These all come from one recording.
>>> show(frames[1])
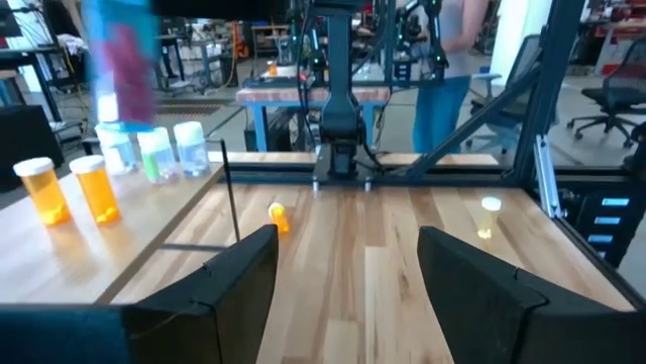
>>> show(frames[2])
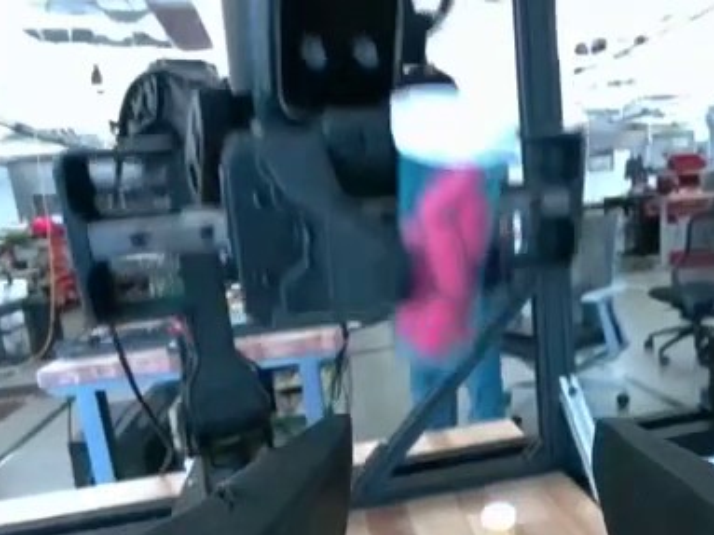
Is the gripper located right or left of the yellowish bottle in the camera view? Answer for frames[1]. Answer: right
